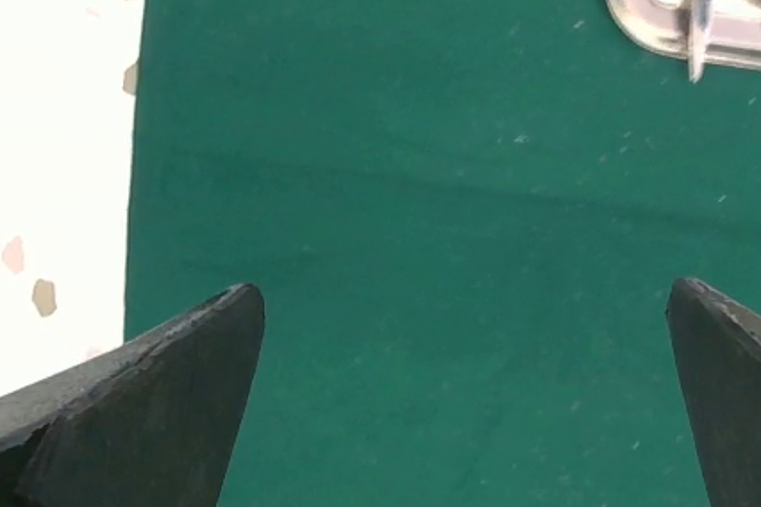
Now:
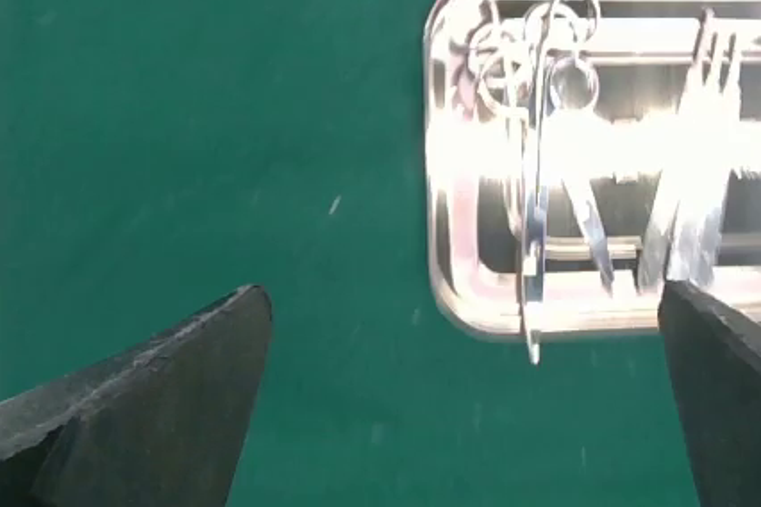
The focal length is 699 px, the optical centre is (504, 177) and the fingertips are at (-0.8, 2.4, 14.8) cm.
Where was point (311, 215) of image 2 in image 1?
out of view
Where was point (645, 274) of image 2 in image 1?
out of view
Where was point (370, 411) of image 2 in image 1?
[516, 115]
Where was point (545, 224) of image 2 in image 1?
out of view
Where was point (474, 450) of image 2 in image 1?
[614, 173]
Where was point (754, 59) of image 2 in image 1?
out of view
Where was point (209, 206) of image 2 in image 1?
out of view
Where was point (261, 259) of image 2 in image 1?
out of view
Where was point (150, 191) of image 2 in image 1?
out of view
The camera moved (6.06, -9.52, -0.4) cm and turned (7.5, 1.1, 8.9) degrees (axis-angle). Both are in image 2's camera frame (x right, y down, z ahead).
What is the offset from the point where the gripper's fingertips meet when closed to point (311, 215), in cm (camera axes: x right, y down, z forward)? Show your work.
In image 1: out of view, so can't triangulate
Estimated depth ≈ 31.7 cm
Right of the camera = (x − centre x) × depth ÷ focal length = (311 − 504) × 31.7 ÷ 699 = -8.8 cm
Down from the camera = (y − centre y) × depth ÷ focal length = (215 − 177) × 31.7 ÷ 699 = 1.7 cm
Offset = (right, down, depth) − fingertips = (-8.8, 1.7, 31.7) − (-0.8, 2.4, 14.8) = (-8.0, -0.7, 16.9) cm
Would closing now pinch that exact spot? no
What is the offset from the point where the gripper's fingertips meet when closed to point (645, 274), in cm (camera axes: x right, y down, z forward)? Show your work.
In image 1: out of view, so can't triangulate
Estimated depth ≈ 33.2 cm
Right of the camera = (x − centre x) × depth ÷ focal length = (645 − 504) × 33.2 ÷ 699 = 6.7 cm
Down from the camera = (y − centre y) × depth ÷ focal length = (274 − 177) × 33.2 ÷ 699 = 4.6 cm
Offset = (right, down, depth) − fingertips = (6.7, 4.6, 33.2) − (-0.8, 2.4, 14.8) = (7.5, 2.2, 18.4) cm
Would closing now pinch that exact spot? no
